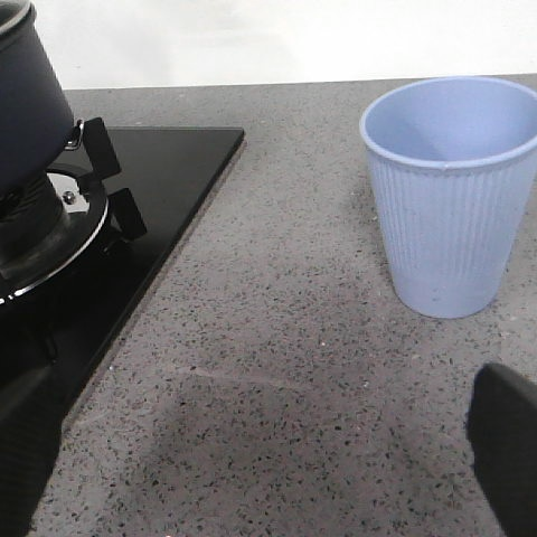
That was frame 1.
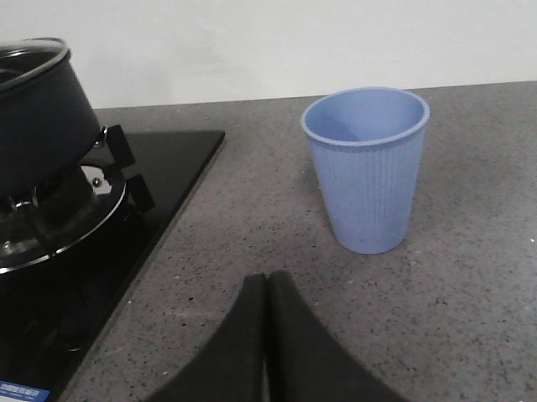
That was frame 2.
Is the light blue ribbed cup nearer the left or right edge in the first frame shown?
right
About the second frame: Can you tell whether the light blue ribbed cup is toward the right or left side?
right
